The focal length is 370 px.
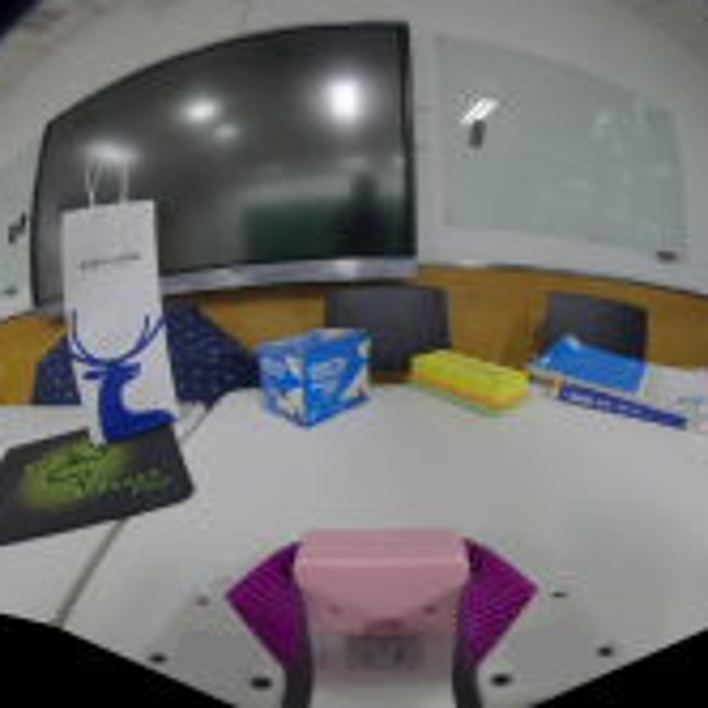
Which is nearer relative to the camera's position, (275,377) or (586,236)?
(275,377)

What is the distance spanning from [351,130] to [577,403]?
1316mm

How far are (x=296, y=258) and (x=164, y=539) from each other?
1.298 meters

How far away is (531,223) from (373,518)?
5.304 ft

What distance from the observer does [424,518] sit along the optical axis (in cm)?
27.7

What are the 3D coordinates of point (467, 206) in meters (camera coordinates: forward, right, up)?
(1.489, 0.475, 0.654)

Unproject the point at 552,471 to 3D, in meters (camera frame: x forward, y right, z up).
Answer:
(0.321, 0.197, -0.114)

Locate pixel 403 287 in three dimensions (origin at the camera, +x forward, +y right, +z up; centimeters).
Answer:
(133.3, 17.4, 24.2)

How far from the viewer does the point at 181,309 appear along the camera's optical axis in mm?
1327

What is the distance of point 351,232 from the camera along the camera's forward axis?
4.611 feet

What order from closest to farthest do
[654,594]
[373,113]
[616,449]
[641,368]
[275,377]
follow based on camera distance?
[654,594] → [616,449] → [275,377] → [641,368] → [373,113]

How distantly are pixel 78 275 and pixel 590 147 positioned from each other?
6.634ft

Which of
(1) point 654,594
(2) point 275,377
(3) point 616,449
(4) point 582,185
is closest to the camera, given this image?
(1) point 654,594

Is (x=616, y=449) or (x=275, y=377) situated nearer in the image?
(x=616, y=449)

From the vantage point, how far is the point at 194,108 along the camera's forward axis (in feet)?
3.971

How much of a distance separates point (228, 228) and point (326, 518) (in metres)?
1.374

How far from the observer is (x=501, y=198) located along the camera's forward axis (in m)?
1.466

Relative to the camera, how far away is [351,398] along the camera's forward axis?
49.5 cm

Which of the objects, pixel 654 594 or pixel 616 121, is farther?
pixel 616 121

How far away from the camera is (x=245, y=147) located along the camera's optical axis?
50.99 inches

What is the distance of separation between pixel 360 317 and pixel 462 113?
106.2 cm

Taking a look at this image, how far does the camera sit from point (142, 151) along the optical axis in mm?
1247

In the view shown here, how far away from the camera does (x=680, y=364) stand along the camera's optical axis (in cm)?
162.1
